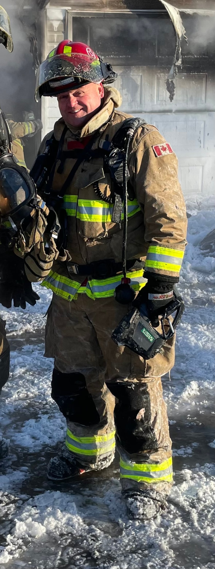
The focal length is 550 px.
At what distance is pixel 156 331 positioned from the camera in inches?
96.0

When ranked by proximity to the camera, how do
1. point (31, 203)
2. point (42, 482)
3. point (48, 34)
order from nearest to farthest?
1. point (31, 203)
2. point (42, 482)
3. point (48, 34)

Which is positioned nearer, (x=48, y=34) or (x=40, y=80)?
(x=40, y=80)

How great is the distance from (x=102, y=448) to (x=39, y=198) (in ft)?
4.56

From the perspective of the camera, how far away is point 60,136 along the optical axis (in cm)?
272

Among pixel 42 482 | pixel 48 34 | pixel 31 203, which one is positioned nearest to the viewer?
pixel 31 203

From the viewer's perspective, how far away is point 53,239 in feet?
8.20

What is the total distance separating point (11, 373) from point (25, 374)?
0.38 feet

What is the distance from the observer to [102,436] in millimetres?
2963

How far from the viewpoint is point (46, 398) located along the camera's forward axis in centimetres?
376

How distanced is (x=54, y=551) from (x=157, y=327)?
1.06 metres

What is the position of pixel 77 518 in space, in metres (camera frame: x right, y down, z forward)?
(-0.14, 1.07, 2.54)

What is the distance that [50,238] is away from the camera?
2.50 m

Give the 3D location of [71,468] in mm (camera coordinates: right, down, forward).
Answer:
(-187, 965, 2916)

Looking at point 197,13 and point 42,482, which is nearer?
point 42,482

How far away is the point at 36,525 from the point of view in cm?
247

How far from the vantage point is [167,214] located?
93.3 inches

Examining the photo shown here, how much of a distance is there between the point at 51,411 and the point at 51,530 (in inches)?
45.0

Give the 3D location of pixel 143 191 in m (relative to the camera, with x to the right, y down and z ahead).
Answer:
(0.16, -0.40, 2.40)

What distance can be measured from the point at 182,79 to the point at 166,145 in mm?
8613

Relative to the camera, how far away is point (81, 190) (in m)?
2.54

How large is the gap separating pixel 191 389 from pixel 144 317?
158 centimetres

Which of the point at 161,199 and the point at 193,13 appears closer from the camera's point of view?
the point at 161,199
